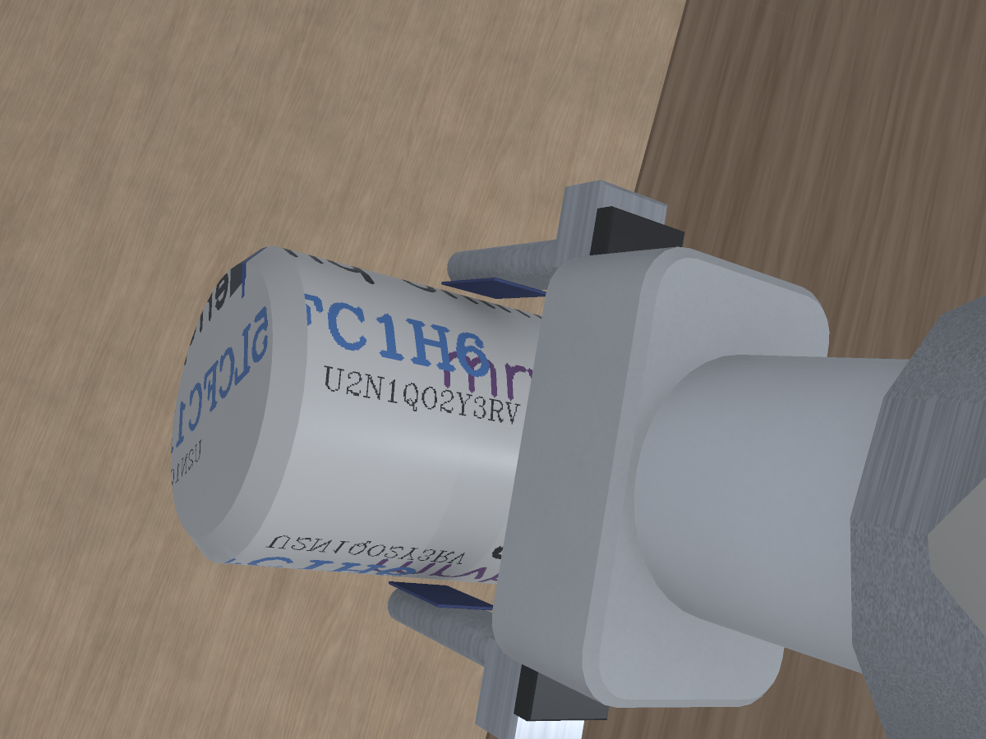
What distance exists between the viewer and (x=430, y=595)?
260 millimetres

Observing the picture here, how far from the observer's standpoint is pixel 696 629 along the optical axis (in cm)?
18.8

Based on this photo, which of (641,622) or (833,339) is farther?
(833,339)

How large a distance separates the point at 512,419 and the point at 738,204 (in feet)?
1.394

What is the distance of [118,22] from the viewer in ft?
5.056

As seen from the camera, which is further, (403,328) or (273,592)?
(273,592)

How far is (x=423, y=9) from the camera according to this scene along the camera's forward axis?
1522mm

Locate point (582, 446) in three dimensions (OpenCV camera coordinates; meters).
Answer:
(0.017, 0.014, 0.186)

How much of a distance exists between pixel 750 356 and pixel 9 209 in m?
1.526

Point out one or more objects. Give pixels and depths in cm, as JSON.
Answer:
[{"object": "jar", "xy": [350, 422], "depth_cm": 23.2}]

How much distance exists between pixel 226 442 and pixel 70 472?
1.261 m

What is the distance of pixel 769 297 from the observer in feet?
0.644

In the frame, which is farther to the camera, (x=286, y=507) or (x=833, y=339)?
(x=833, y=339)

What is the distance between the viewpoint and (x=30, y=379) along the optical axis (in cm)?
141.7

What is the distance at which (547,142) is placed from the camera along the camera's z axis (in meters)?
1.464

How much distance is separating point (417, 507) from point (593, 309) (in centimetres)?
8.2

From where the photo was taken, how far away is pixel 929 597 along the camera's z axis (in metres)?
0.116

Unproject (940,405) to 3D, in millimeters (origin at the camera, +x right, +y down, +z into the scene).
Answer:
(54, 4, 121)
